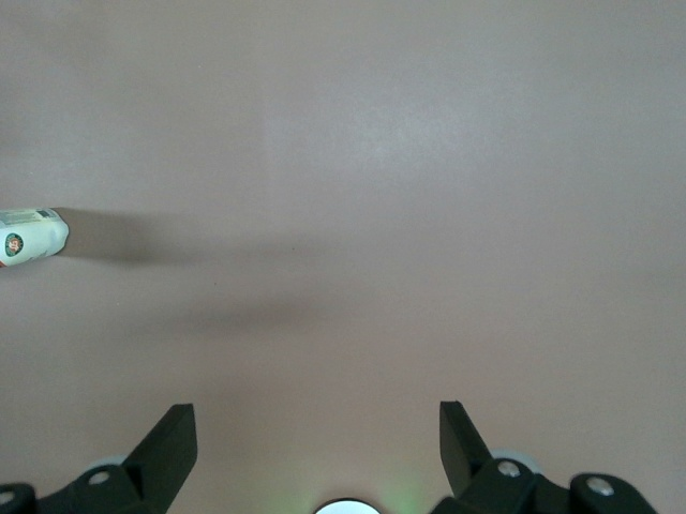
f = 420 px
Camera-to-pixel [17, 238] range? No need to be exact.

51 cm.

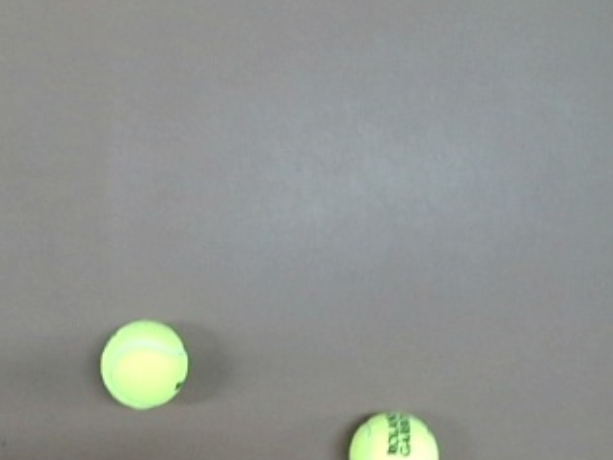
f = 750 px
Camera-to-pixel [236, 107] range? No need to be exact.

62 cm.

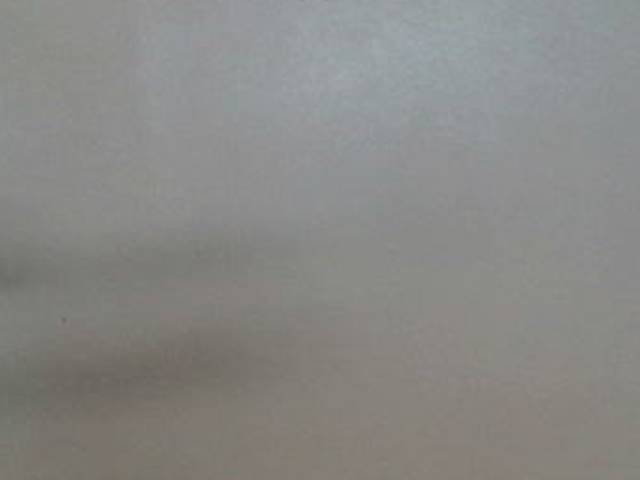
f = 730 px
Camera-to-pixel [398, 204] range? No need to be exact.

65 cm.

